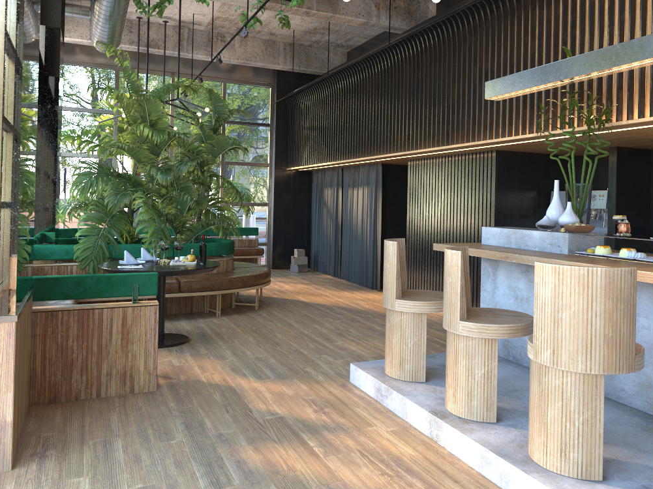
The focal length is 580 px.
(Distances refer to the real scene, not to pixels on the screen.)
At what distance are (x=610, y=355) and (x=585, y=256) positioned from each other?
1.45 meters

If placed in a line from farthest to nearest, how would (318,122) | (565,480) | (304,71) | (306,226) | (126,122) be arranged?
(306,226) → (304,71) → (318,122) → (126,122) → (565,480)

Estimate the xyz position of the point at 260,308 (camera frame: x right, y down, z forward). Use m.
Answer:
(-0.83, 0.81, 7.62)

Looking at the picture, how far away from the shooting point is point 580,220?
168 inches

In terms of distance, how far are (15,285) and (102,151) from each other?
4.34 meters

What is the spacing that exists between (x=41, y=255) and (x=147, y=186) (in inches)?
61.0

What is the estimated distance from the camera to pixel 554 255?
3.91 meters

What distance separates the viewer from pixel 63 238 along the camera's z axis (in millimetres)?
7846

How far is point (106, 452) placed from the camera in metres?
3.37

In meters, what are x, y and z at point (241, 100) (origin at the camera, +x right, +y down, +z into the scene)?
(-1.72, -2.91, 11.68)

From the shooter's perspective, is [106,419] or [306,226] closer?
[106,419]

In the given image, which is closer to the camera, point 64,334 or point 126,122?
point 64,334

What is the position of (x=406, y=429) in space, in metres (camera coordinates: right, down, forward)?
(0.50, 1.13, 3.61)

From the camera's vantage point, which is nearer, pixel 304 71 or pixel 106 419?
pixel 106 419

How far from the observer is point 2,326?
10.2ft

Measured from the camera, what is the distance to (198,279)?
685cm

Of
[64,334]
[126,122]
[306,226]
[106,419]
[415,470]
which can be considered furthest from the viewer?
[306,226]

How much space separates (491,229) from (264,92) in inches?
319

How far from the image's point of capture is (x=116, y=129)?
10.9 meters

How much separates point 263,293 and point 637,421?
6.18m

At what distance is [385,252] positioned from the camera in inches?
165

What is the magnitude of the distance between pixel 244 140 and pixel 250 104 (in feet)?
2.43

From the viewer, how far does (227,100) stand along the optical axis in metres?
11.6
